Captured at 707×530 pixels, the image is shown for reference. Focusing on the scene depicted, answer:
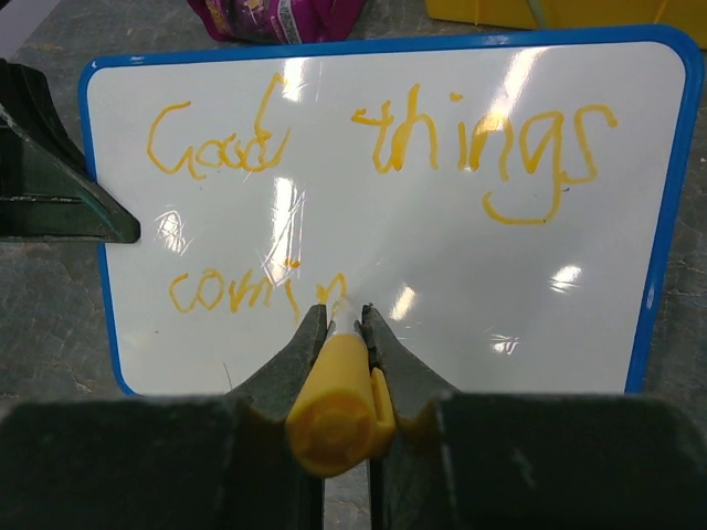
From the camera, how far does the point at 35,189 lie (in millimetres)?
241

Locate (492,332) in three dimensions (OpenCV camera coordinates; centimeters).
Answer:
(6.5, 3.1, 20.0)

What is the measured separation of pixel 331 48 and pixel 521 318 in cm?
14.8

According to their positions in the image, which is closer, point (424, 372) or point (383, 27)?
point (424, 372)

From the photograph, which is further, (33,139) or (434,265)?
(33,139)

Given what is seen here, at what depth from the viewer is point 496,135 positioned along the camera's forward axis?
179 millimetres

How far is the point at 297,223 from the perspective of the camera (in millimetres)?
219

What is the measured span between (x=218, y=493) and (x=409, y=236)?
174 mm

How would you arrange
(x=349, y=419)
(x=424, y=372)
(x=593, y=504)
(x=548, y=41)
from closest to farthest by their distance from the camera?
(x=593, y=504) < (x=349, y=419) < (x=424, y=372) < (x=548, y=41)

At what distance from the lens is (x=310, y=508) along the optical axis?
7.8 centimetres

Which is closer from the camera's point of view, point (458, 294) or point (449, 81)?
point (449, 81)

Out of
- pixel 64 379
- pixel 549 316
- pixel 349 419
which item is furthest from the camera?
pixel 64 379

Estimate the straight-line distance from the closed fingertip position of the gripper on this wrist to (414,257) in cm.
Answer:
6.6

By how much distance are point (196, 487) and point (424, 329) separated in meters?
0.186

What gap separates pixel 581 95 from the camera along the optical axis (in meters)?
0.165

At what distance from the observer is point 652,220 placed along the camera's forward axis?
16.8 cm

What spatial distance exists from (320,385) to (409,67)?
0.509 ft

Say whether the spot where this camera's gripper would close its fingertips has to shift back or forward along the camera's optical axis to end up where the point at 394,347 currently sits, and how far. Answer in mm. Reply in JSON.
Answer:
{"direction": "back", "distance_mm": 43}

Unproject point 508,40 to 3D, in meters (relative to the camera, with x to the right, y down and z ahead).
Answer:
(0.062, -0.090, 0.170)

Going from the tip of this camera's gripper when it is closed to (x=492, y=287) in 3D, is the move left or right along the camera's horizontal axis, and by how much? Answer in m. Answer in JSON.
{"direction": "right", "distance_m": 0.066}

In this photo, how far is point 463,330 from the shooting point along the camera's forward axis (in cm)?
20.4

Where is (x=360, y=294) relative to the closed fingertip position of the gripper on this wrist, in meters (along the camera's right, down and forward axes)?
(0.007, -0.004, 0.068)

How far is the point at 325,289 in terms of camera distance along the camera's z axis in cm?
22.3

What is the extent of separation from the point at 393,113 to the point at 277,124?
5.8cm

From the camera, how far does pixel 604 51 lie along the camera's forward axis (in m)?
0.159

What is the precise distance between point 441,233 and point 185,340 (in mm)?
169

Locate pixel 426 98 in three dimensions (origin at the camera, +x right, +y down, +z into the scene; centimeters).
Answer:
(3.2, -7.1, 18.4)
